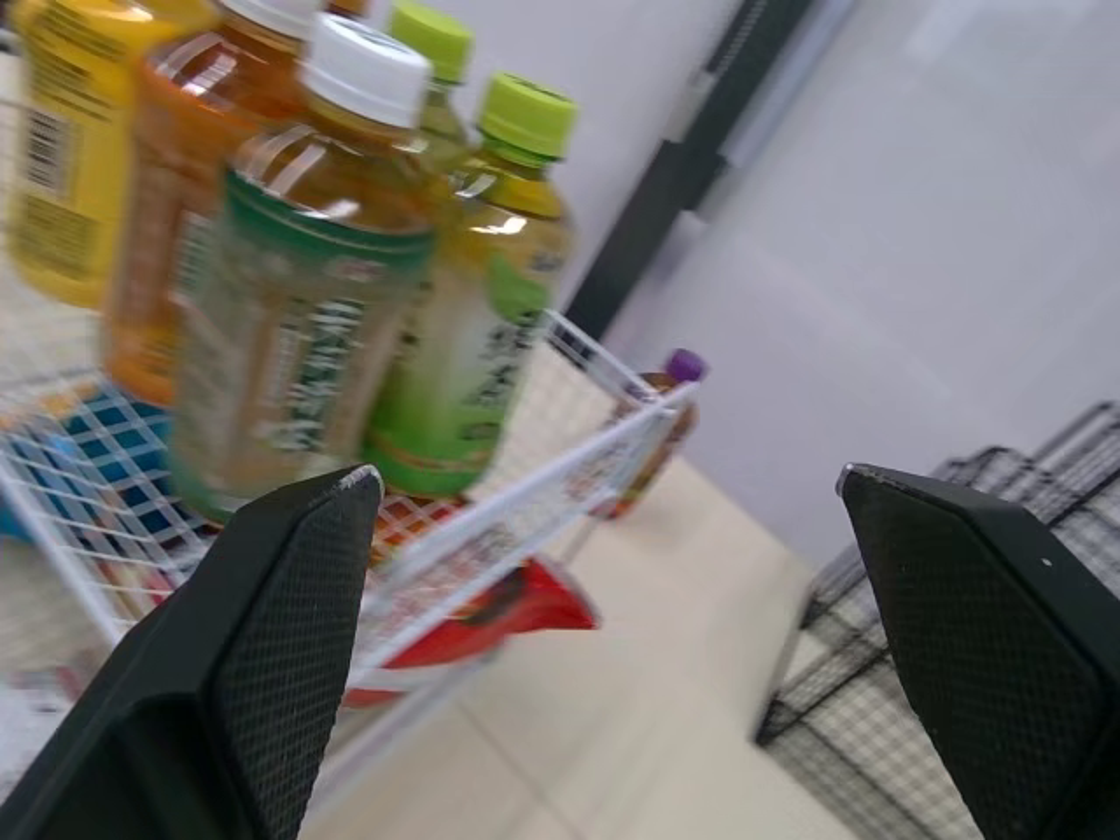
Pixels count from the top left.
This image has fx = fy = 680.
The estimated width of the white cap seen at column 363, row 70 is 29 mm.
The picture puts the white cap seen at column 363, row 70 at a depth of 156 mm.
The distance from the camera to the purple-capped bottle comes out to 502 mm.
